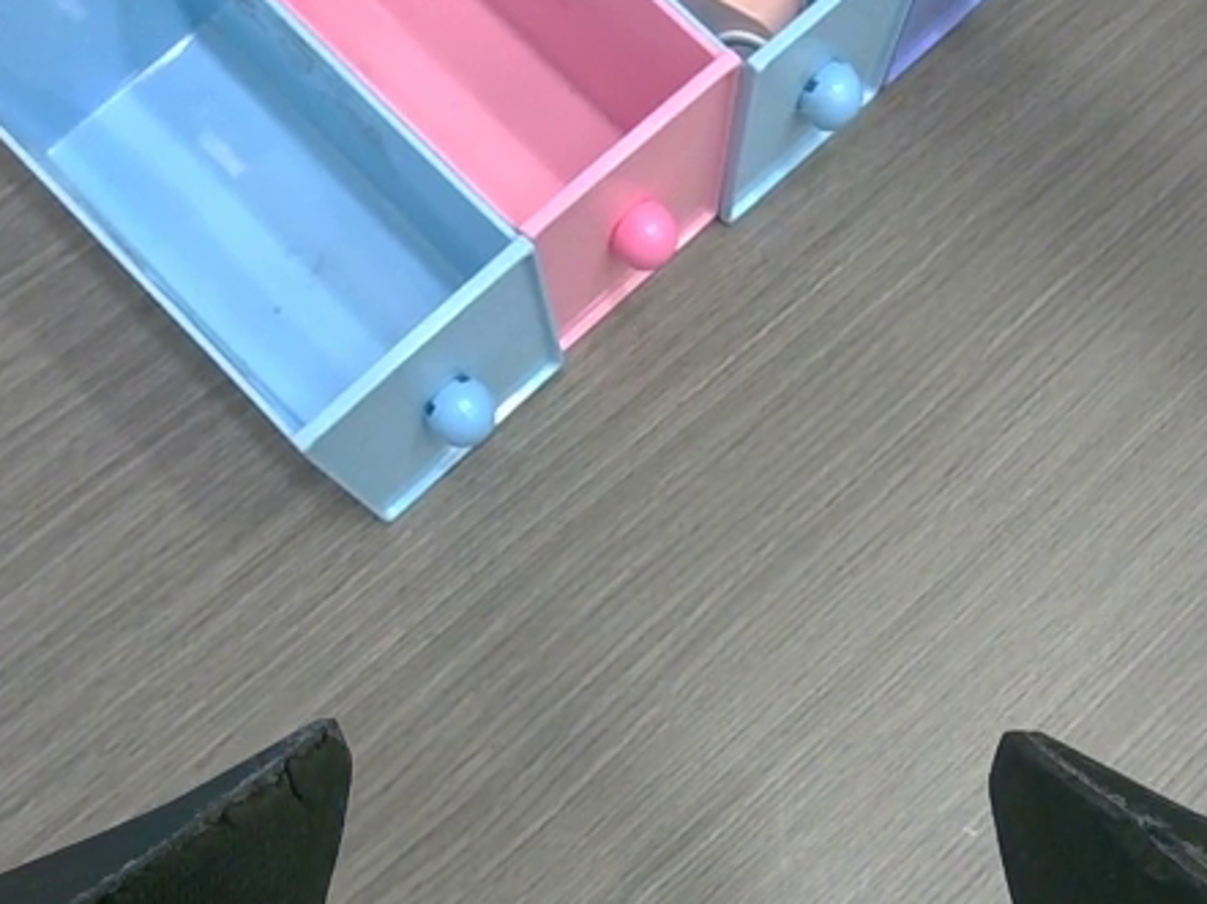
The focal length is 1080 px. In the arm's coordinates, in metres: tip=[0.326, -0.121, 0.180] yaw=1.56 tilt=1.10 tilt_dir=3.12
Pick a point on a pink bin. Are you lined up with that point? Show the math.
Pink bin: pixel (547, 69)
Spot straight below the gripper: (664, 803)
Gap right in the picture: about -0.041 m
Gap up in the picture: about 0.235 m
Picture right, in the arm's axes = (cos(yaw), sin(yaw)) = (cos(1.56), sin(1.56)) = (0.011, 1.000)
Picture up, in the arm's axes = (-sin(yaw), cos(yaw)) = (-1.000, 0.011)
Move = gap right * picture right + gap up * picture up = -0.041 * (0.011, 1.000) + 0.235 * (-1.000, 0.011) = (-0.235, -0.038) m
Target = tip + move = (0.326, -0.121) + (-0.235, -0.038) = (0.091, -0.159) m
Distance to move = sqrt((-0.235)^2 + (-0.038)^2) = 0.238 m
Lined up (within 0.02 m)? 0.238 >= 0.02, so no
